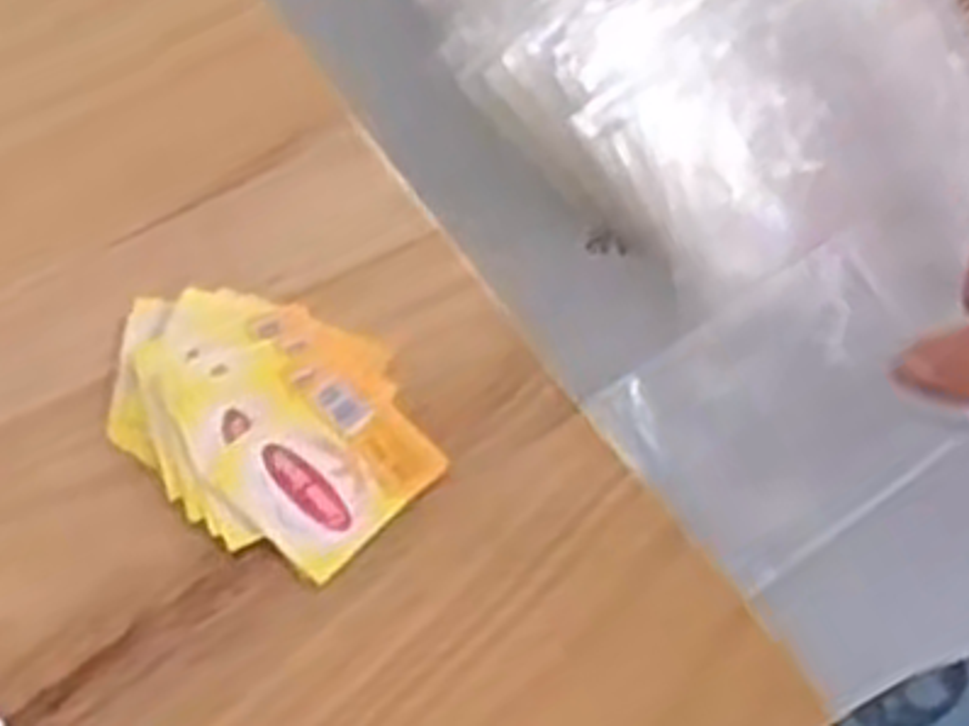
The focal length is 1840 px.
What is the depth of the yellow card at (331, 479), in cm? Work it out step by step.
Edge pixels: (233, 373), (387, 526)
Actual size ≈ 5.3 cm
Size in pixels = sqrt((387 - 233)^2 + (526 - 373)^2) = 217 px
Depth = focal length * actual size / size in pixels = 1840 * 5.3 / 217 = 44.9 cm
